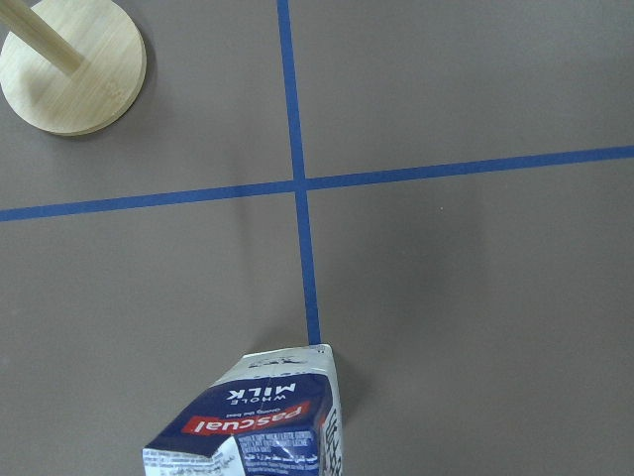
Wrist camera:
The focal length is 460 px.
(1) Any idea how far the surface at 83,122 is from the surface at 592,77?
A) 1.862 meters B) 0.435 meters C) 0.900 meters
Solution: B)
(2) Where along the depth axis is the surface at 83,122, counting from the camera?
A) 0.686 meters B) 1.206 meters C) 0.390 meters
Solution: C)
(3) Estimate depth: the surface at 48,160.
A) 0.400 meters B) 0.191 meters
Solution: A)
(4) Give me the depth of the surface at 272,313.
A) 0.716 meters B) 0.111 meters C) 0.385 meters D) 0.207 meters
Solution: C)
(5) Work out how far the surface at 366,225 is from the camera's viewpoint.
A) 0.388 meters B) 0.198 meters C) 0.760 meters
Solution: A)
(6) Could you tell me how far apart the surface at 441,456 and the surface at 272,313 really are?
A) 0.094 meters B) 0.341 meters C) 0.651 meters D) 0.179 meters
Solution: D)
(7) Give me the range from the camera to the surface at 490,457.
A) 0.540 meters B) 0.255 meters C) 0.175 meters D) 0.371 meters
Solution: D)
